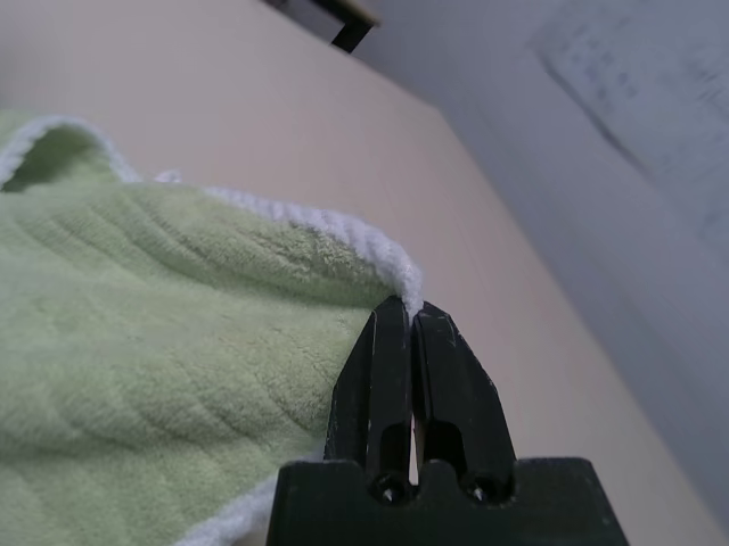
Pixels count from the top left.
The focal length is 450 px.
Operator: Would you say the spot at [336, 491] lies more than 20 cm from where the camera is?
Robot: No.
Operator: Pick the nearer of the spot at [477, 146] and the spot at [513, 512].
Robot: The spot at [513, 512].
Operator: Does the gap between the lens and the spot at [59, 154] exceed 50 cm?
Robot: No.
Operator: Is the camera more than 230 cm away from the spot at [710, 255]?
Robot: No.
Operator: So how far away from us is the spot at [681, 69] in this picture (cm)?
Robot: 106.2 cm.
Operator: the depth at the spot at [476, 422] (cm)?
Robot: 8.1 cm.
